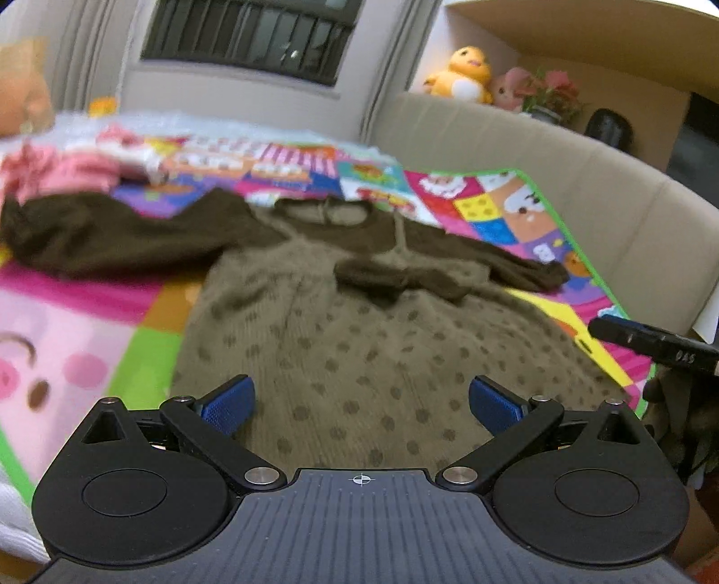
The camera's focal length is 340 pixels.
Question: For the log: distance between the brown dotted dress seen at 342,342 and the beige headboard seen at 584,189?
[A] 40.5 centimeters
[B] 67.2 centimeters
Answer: B

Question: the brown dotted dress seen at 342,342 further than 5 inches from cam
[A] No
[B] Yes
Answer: B

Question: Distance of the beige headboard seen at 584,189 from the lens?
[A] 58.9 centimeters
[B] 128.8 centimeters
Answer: A

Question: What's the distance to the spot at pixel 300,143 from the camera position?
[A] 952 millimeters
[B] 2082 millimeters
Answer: A

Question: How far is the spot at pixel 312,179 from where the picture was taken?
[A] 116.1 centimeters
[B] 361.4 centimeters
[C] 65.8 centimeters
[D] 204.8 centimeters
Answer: C

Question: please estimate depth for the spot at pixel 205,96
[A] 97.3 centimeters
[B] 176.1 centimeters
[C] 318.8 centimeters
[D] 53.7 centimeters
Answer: B

